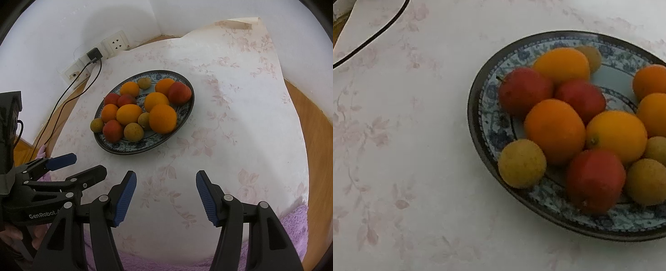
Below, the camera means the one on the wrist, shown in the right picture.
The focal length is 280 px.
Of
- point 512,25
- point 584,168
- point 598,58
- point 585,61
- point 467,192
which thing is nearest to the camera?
point 584,168

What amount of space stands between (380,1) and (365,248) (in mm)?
262

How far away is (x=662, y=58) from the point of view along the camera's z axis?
24.0 cm

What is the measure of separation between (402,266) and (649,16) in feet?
1.194

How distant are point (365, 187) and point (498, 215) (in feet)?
0.285

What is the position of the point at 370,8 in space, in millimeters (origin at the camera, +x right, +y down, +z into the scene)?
(-147, -149, 266)

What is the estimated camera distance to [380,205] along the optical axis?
0.500ft

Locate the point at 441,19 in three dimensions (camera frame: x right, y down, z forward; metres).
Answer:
(-0.062, -0.121, 0.265)

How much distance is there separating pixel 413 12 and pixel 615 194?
0.267 meters

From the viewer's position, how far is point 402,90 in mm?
208

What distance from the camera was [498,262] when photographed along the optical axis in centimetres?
13.1

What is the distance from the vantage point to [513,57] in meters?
0.204

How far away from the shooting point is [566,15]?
27.7 centimetres

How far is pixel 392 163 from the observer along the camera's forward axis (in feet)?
0.555

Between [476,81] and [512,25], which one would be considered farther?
[512,25]

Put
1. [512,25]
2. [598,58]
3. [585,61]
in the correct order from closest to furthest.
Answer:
[585,61] → [598,58] → [512,25]

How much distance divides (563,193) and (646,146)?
0.056m

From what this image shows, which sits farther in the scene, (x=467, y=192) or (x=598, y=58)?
(x=598, y=58)

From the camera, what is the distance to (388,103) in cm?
20.1

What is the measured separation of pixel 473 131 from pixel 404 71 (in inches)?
4.30

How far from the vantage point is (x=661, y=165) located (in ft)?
0.434

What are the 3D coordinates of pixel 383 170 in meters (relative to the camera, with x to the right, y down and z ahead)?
(-0.074, 0.019, 0.166)

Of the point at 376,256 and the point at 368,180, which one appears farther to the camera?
the point at 368,180
